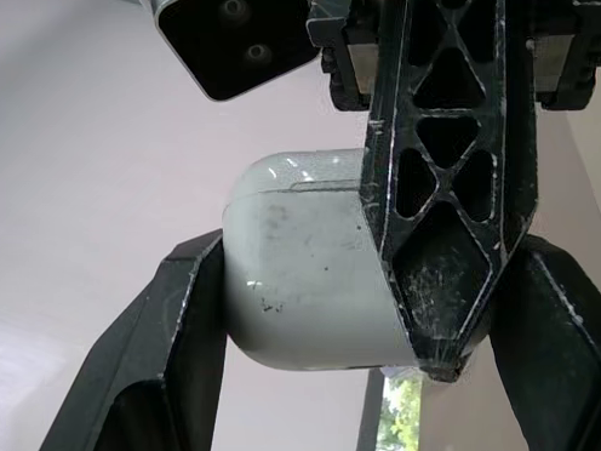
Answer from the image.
Q1. Find the distance between the point at (146, 390) and the camera.
A1. 0.063 metres

Q2. At what distance from the camera does the point at (240, 341) appear?
A2. 0.087 metres

Q3. Report the depth difference of the point at (230, 64) with respect to the point at (517, 407).
A3. 0.071 metres

Q4. Is the point at (450, 238) less than 0.2 metres out from the lens? Write 1 for yes and 0 for no.
A4. 1

Q5. What's the range from the camera to the point at (349, 270)?
A5. 0.082 metres

Q6. How far does the camera sit from the point at (319, 344)?
A6. 0.085 metres

Q7. Using depth, how far is the point at (517, 407) from the point at (319, 344)?
A7. 0.035 metres

